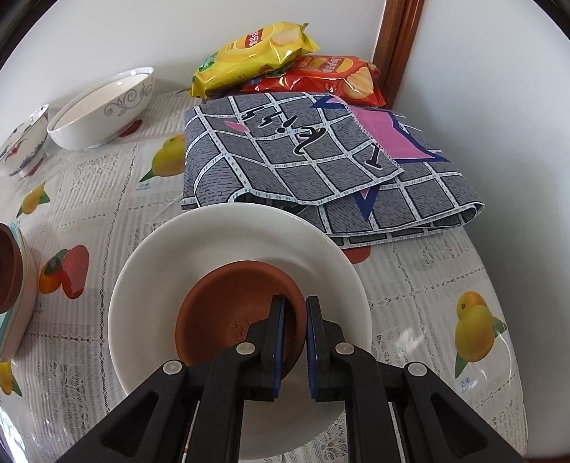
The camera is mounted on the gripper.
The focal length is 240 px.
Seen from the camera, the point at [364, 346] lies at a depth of 88 millimeters.
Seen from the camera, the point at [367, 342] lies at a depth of 88 millimeters.
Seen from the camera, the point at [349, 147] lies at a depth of 209 millimeters.
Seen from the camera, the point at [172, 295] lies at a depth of 114 millimeters.
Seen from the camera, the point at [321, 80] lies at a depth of 262 millimeters.
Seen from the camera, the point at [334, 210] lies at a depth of 178 millimeters.
